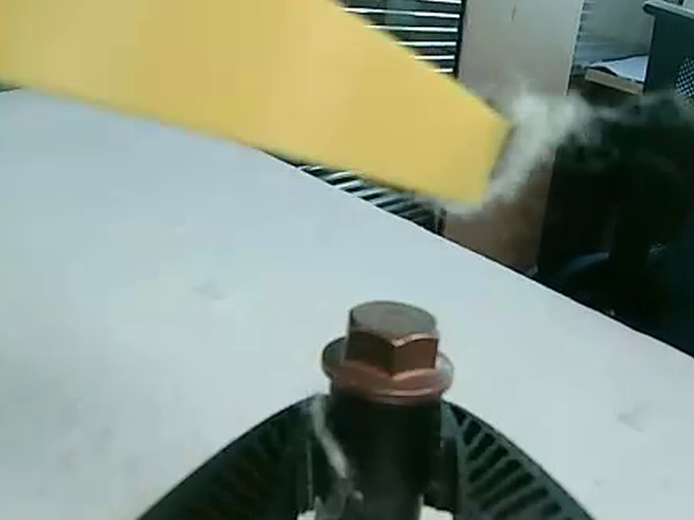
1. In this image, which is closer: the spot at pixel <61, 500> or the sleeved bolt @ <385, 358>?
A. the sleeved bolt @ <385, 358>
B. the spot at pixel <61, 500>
A
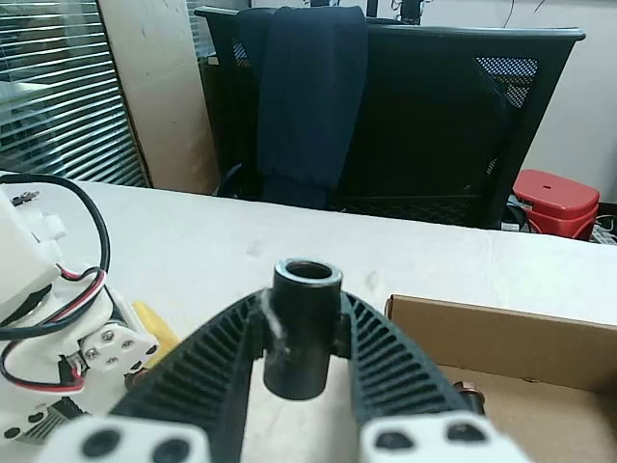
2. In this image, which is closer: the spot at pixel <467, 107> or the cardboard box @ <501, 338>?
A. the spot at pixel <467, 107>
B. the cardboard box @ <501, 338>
B
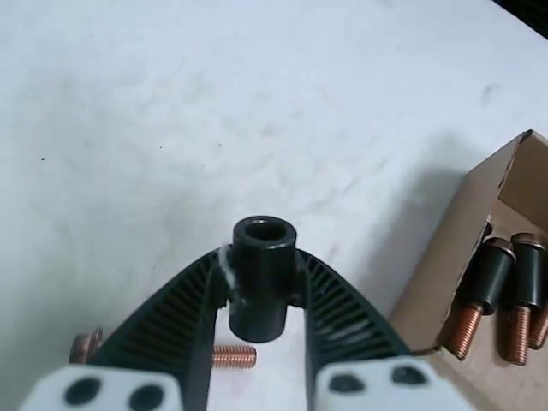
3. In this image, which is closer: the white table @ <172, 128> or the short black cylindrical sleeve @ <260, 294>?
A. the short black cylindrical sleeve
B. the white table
A
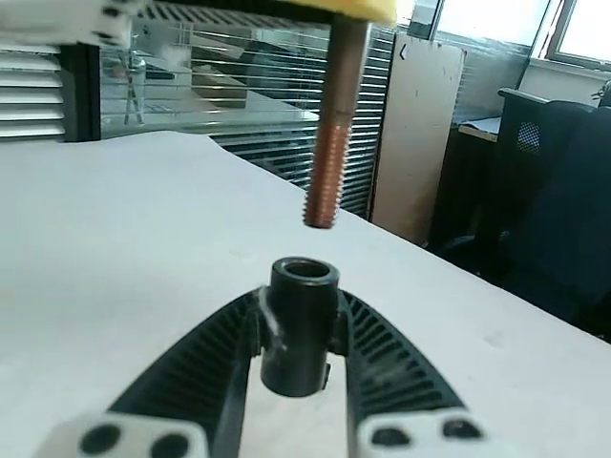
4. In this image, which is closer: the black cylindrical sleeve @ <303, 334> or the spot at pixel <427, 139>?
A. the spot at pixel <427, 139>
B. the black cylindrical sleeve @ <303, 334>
B
